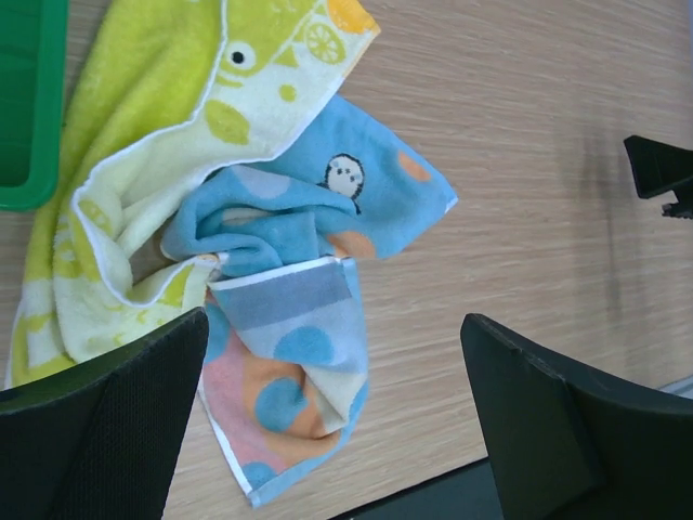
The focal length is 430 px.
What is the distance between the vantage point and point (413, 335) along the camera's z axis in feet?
1.318

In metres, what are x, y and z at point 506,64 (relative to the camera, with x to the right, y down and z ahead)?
(0.177, -0.221, 0.472)

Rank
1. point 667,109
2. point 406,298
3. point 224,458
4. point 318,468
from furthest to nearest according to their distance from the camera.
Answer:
point 667,109
point 406,298
point 318,468
point 224,458

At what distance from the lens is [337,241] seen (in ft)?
1.106

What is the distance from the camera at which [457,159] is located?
43.3cm

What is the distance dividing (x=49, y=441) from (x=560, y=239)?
53.6 cm

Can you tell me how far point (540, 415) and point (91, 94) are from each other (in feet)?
1.031

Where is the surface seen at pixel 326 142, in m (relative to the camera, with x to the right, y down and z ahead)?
(-0.018, -0.102, 0.361)

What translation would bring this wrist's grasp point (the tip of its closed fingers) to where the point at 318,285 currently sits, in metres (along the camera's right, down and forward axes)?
(-0.019, 0.000, 0.182)

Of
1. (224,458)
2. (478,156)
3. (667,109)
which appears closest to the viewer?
(224,458)

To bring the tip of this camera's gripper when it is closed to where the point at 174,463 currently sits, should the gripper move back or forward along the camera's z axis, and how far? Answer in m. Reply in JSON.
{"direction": "back", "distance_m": 0.031}

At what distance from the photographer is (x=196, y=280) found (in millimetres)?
292

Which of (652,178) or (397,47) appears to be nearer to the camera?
(397,47)

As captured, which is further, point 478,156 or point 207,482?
point 478,156

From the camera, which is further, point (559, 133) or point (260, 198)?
point (559, 133)

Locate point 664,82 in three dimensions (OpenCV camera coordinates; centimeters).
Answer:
(47.6, -27.0, 63.2)

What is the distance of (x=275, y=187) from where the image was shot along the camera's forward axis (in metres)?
0.296

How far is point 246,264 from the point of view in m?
0.298

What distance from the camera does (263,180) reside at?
0.292 meters

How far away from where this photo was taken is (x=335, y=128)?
365 millimetres

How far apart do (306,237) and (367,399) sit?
0.525 ft

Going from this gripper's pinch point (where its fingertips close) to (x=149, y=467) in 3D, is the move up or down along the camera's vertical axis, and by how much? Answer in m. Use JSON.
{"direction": "down", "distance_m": 0.031}

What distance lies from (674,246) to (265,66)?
2.110ft

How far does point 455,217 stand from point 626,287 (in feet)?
1.025

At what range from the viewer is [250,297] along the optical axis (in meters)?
0.304

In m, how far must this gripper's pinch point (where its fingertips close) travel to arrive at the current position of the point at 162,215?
0.167

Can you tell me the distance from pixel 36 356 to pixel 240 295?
0.123 meters
